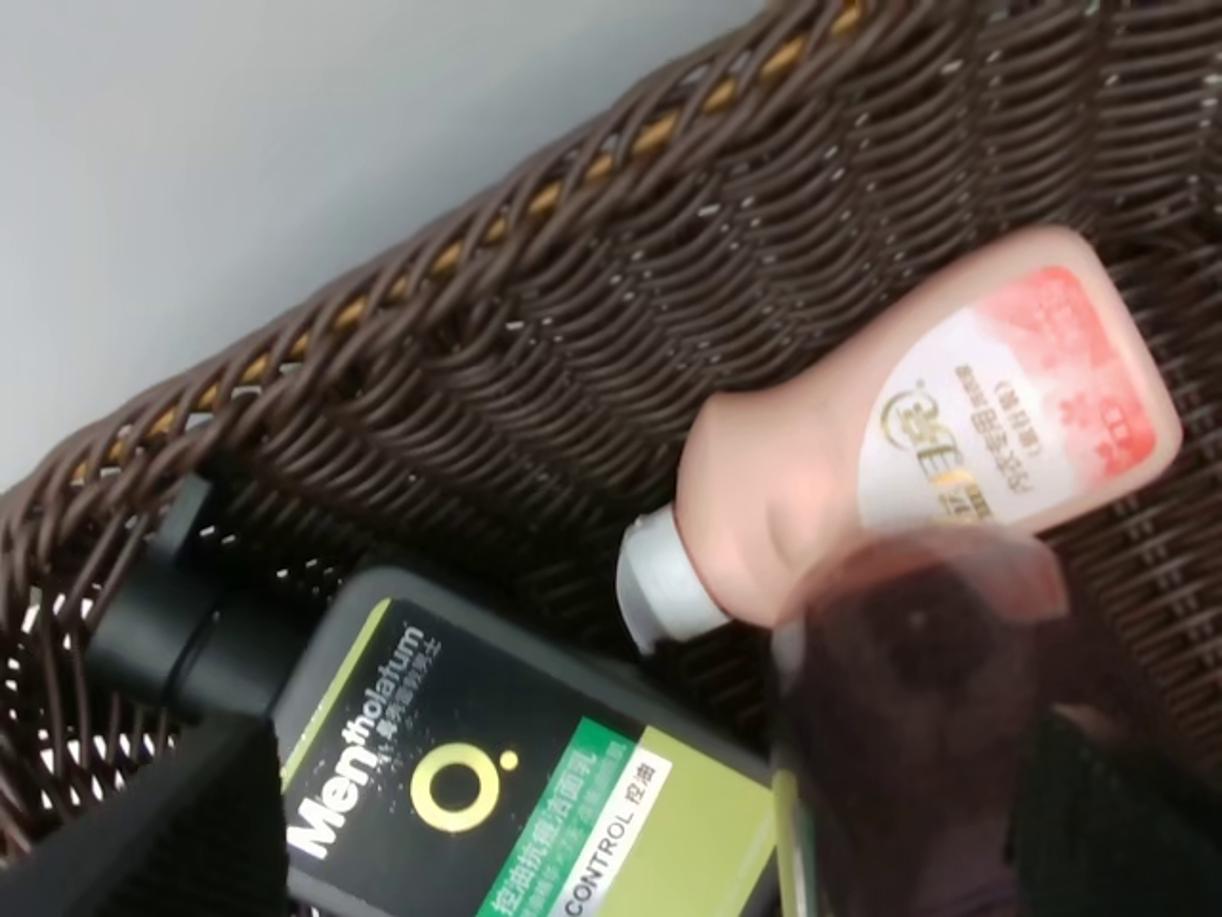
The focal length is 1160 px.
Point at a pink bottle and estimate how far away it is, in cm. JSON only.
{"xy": [917, 430], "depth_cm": 22.2}
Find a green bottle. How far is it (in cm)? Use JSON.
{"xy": [480, 805], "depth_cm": 21.3}
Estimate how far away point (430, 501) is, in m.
0.253
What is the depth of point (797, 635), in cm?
21.1
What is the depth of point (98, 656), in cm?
21.0
